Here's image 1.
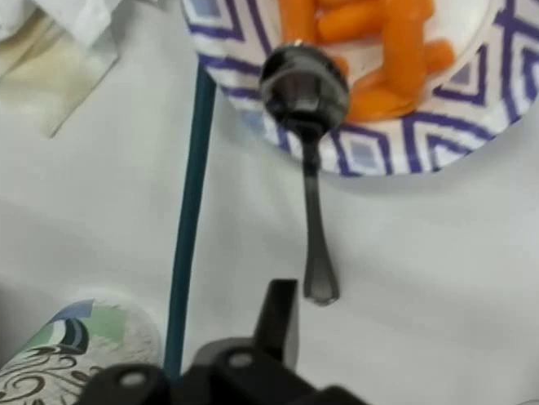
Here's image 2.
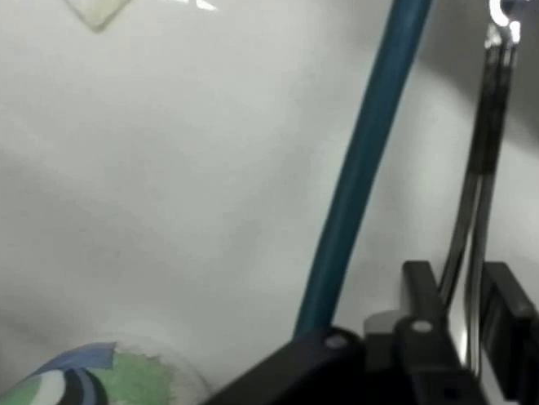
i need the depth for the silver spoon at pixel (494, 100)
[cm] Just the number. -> 15.7
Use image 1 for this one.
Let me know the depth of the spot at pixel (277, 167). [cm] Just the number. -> 30.3
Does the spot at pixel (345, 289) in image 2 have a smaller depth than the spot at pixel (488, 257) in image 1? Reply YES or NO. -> YES.
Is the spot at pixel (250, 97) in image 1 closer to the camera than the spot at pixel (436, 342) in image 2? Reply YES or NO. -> NO.
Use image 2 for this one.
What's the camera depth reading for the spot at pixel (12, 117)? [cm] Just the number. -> 18.8
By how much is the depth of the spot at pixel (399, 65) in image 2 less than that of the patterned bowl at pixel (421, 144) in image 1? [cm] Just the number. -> 11.6
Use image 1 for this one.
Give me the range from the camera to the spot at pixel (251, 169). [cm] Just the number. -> 30.5
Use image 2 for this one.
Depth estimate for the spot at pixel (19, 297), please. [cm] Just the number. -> 20.2
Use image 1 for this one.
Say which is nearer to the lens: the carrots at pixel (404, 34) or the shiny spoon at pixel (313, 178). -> carrots
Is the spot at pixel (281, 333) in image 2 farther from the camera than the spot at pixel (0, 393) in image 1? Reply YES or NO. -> NO.
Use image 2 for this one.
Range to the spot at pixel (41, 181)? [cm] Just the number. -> 19.1
